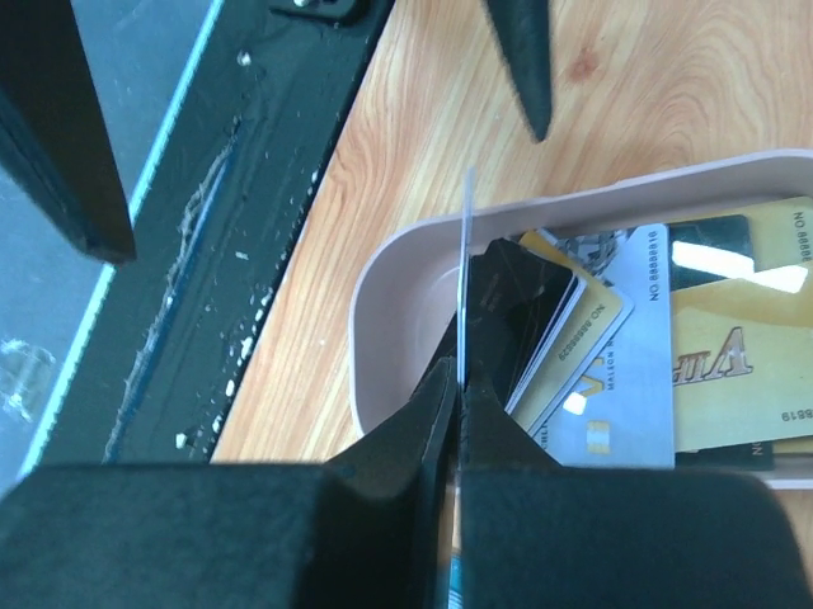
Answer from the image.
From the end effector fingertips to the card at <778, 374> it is 10 centimetres.
